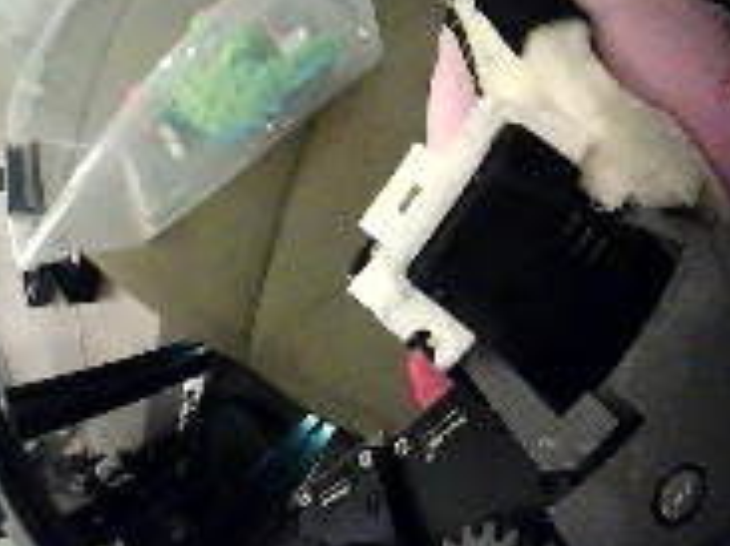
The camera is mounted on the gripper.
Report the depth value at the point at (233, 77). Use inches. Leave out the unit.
6.3
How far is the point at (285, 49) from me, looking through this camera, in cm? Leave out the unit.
16.4
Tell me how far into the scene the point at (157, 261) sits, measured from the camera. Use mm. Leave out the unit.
368
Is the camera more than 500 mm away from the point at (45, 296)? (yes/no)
yes
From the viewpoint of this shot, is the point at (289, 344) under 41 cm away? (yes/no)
yes
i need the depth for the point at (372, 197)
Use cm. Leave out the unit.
28.1
